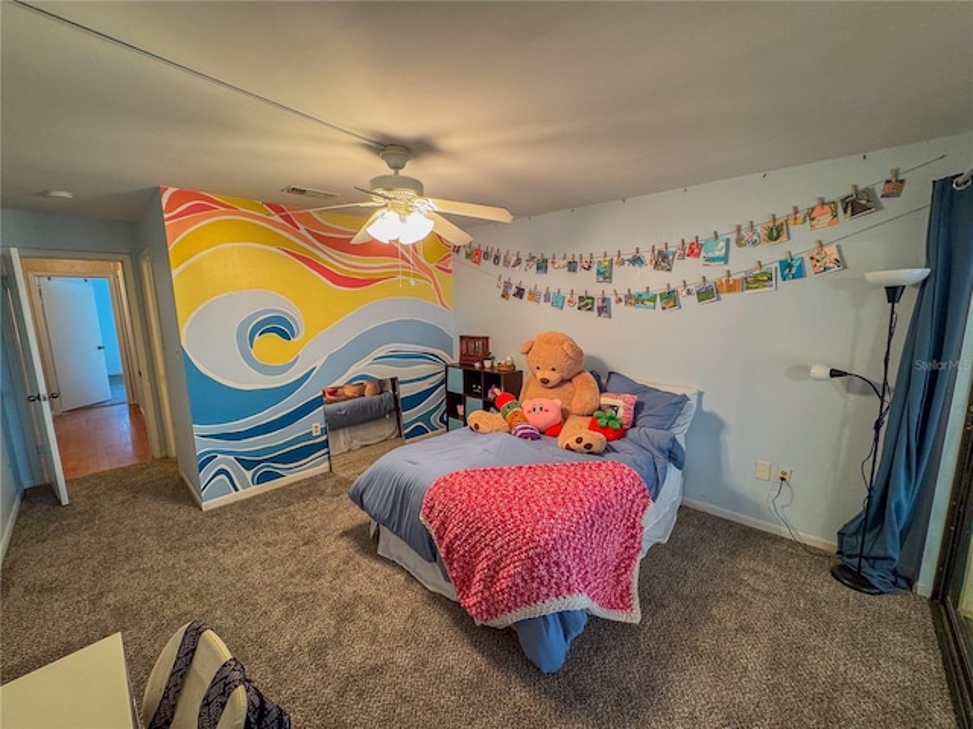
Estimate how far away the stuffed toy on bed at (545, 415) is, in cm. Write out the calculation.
Opposite edges: (522, 413), (562, 413)
Physical span ≈ 28.5 cm
Span in pixels = 562 - 522 = 40 px
Focal length ≈ 400 px
Depth = focal length * physical span / span in pixels = 400 * 28.5 / 40 = 285.0 cm
